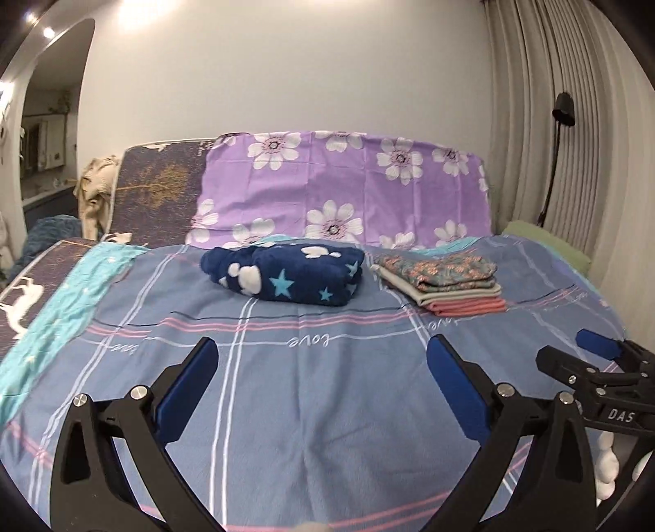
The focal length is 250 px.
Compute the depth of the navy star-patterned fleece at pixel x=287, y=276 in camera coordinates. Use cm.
49.3 cm from the camera.
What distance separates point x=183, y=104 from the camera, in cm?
Around 95.7 cm.
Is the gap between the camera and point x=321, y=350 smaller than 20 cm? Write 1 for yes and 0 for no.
0
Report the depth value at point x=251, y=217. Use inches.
39.2 in or so.
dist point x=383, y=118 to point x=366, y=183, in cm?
Roughly 41.3 cm.
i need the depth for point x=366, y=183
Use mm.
Roughly 1069 mm.
